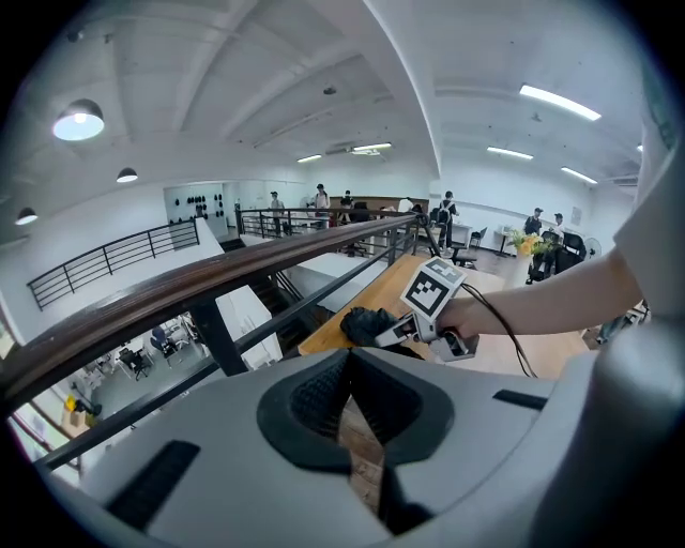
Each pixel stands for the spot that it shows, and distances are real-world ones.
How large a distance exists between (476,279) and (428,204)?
5350 millimetres

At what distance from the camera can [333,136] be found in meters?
4.347

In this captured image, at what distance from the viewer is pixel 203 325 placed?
0.935ft

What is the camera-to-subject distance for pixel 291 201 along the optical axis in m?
6.627

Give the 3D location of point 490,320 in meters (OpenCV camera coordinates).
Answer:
(0.224, 0.075, 0.194)

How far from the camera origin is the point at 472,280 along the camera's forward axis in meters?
0.812

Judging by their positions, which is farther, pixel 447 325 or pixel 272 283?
pixel 272 283

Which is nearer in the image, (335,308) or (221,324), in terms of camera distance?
(221,324)

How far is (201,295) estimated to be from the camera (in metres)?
0.261

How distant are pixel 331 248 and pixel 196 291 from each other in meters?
0.433

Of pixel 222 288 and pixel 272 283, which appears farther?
pixel 272 283

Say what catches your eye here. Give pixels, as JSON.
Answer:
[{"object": "umbrella", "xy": [368, 325]}]

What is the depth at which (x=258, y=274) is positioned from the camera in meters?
0.366

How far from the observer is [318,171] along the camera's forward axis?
6495mm

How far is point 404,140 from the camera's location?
4259 mm

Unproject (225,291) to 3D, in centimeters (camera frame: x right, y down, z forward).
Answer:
(-26.2, 4.2, 30.4)

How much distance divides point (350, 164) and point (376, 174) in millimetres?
1195

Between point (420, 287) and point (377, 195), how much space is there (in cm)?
645.9
